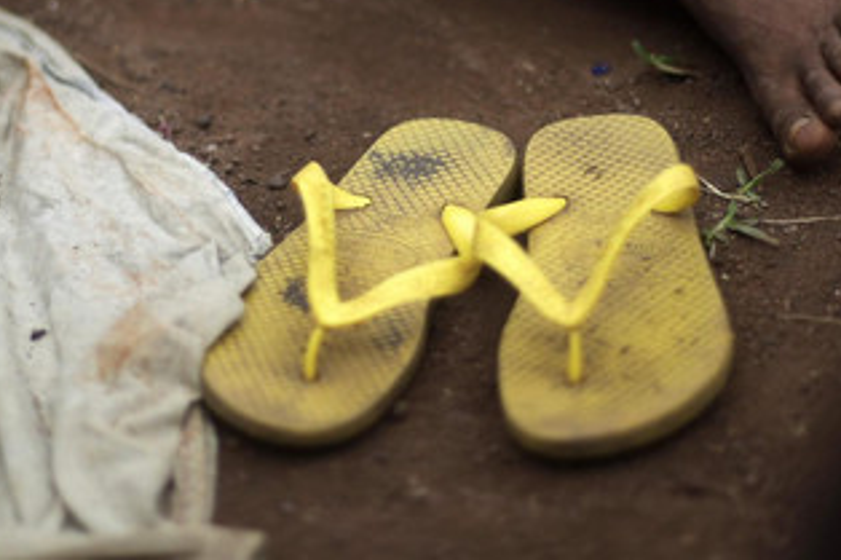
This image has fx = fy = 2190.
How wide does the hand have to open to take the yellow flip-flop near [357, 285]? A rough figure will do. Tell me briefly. Width-wise, the yellow flip-flop near [357, 285] comes in at 88mm.
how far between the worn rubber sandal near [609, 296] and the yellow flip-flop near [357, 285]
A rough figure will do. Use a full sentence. From the worn rubber sandal near [609, 296] to the yellow flip-flop near [357, 285] it is 138mm.
